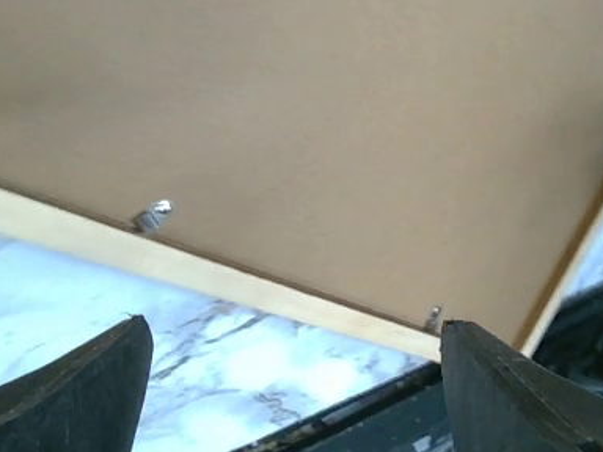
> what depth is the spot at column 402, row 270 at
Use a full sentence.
The distance between the camera and the spot at column 402, row 270 comes out to 357 mm.
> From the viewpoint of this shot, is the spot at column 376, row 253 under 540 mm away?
yes
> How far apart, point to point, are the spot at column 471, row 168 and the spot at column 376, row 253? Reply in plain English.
Straight-line distance, the spot at column 471, row 168 to the spot at column 376, row 253: 79 mm.
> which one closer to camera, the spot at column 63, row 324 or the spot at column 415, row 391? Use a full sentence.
Of the spot at column 415, row 391 and the spot at column 63, row 324, the one nearer the lens is the spot at column 63, row 324.
